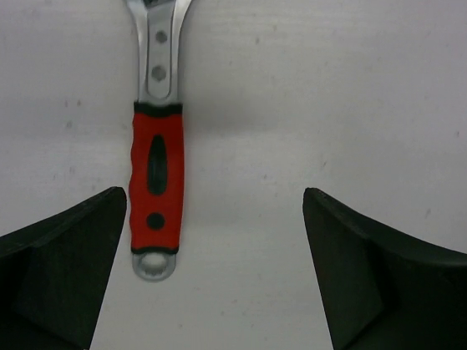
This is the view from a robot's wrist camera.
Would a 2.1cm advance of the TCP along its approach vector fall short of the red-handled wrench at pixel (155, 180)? Yes.
